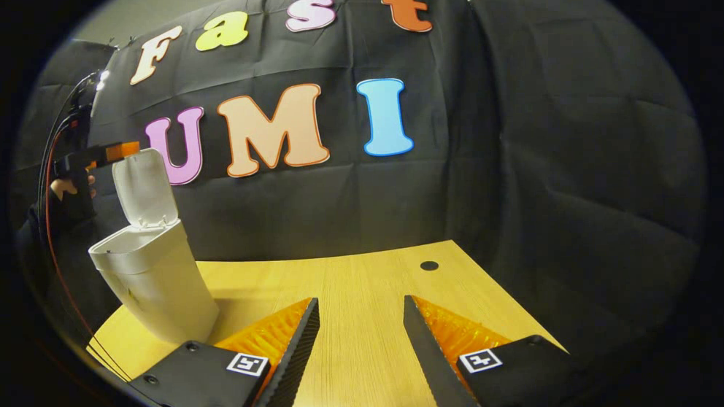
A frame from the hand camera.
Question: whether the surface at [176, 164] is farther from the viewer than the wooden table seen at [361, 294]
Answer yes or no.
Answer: Yes

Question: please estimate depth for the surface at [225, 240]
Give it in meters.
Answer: 0.746

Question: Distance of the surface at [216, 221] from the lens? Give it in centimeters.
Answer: 72.7

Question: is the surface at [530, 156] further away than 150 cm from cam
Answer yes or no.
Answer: No

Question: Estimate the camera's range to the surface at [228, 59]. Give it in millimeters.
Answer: 624

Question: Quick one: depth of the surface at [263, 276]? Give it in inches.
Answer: 24.9

